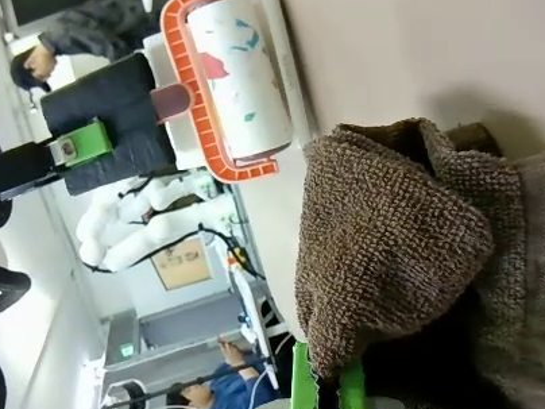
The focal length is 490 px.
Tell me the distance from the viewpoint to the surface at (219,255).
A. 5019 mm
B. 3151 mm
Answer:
B
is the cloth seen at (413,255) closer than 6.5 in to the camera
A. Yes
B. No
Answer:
A
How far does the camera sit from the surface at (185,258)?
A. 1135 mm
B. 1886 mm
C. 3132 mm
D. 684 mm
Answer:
C
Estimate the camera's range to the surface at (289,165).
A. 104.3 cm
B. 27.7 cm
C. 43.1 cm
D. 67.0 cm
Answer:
C
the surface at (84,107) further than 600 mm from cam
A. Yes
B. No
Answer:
B
